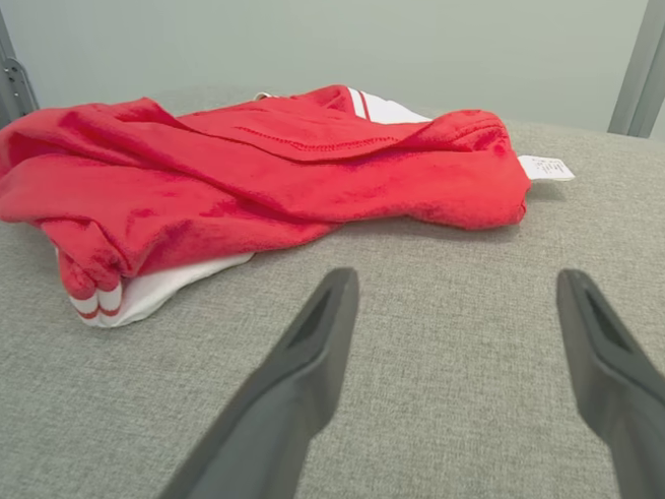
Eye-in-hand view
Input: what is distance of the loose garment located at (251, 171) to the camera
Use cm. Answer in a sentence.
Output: The loose garment located at (251, 171) sits 27.7 centimeters from the camera.
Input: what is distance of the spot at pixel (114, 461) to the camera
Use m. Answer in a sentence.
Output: The z-distance from the camera to the spot at pixel (114, 461) is 0.189 meters.
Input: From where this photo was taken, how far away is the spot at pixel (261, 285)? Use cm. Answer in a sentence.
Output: The z-distance from the camera to the spot at pixel (261, 285) is 24.8 centimeters.
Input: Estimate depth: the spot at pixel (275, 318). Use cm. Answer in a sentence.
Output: The range from the camera to the spot at pixel (275, 318) is 23.1 centimeters.
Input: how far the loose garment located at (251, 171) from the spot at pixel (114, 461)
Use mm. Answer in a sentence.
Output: Going straight from the loose garment located at (251, 171) to the spot at pixel (114, 461) covers 150 millimeters.
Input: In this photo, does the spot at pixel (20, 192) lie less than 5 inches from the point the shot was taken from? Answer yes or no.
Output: No.
